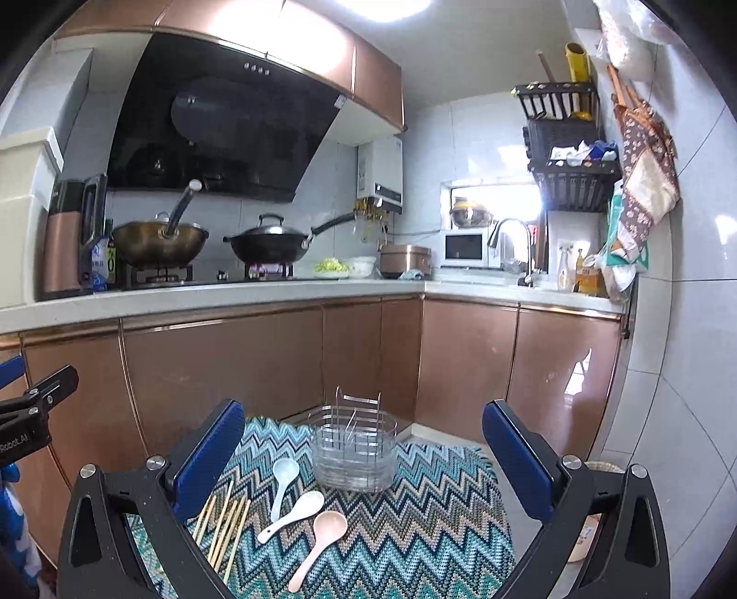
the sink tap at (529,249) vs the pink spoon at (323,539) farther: the sink tap
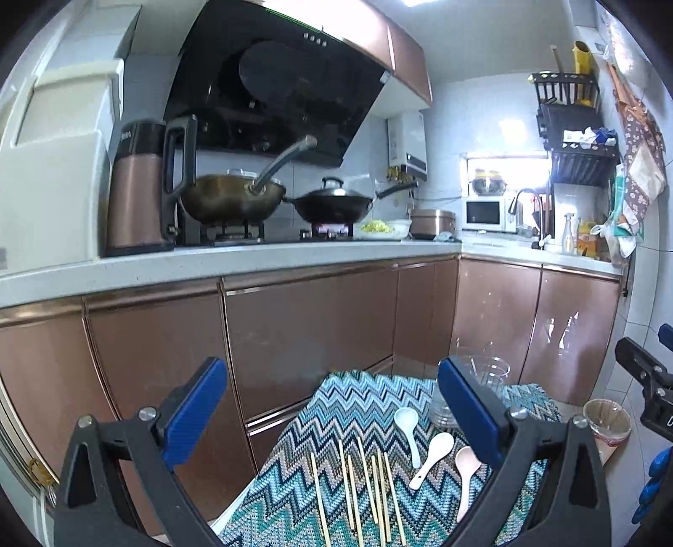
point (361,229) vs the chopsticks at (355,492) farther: point (361,229)
